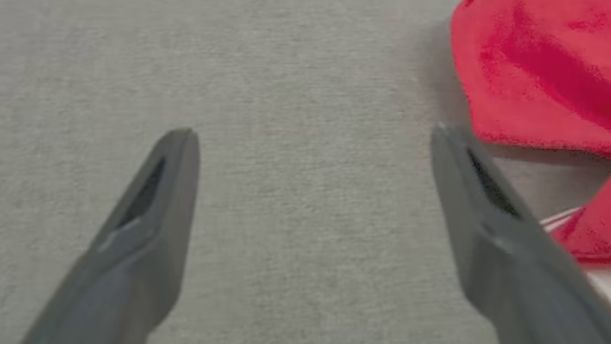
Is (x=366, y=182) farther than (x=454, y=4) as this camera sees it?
No

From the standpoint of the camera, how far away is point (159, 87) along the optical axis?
300 mm

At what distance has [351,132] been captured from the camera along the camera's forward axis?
11.31 inches

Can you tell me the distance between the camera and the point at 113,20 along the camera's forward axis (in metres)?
0.34

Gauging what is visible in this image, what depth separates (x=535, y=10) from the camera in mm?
305

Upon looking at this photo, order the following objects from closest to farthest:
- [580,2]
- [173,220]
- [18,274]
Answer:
[173,220] < [18,274] < [580,2]

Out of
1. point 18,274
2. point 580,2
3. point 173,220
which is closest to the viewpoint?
point 173,220

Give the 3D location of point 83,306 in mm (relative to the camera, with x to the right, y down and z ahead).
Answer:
(-25, 15, 72)

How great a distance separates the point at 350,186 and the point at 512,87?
0.11 metres

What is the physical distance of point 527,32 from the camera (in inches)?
12.04

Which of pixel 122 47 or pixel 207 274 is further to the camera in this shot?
pixel 122 47

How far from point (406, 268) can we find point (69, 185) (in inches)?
5.75

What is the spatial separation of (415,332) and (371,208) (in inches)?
2.13

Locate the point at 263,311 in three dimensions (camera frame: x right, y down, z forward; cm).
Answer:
(-1.5, 5.1, 23.2)

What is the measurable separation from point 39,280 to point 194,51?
5.66 inches

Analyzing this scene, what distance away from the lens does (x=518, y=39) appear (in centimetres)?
31.0

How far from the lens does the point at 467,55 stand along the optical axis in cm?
29.3

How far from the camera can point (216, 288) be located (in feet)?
0.77

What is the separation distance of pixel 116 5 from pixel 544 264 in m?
0.33

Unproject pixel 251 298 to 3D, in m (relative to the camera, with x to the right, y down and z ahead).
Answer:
(-0.020, 0.047, 0.235)

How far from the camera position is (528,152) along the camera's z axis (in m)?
0.29

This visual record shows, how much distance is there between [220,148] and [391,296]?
0.327 ft

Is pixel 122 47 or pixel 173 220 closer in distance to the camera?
pixel 173 220
